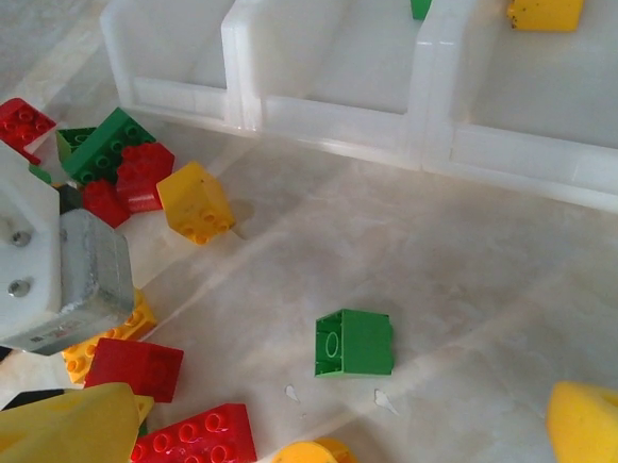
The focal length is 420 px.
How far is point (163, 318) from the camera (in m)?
0.277
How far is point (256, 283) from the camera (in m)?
0.267
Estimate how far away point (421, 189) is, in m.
0.258
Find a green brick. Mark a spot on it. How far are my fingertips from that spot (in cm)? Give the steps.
Where the fingertips would meet: pixel (343, 404), depth ≈ 9.3 cm
Green brick: pixel (353, 343), depth ≈ 20.7 cm
Ahead = object depth - fingertip depth = 20.7 - 9.3 = 11.4 cm
Right of the fingertips ≈ 0.6 cm
Down from the fingertips ≈ 1.3 cm
Total distance = sqrt(ahead^2 + right^2 + down^2) = sqrt(11.4^2 + 0.6^2 + 1.3^2) = 11.5 cm
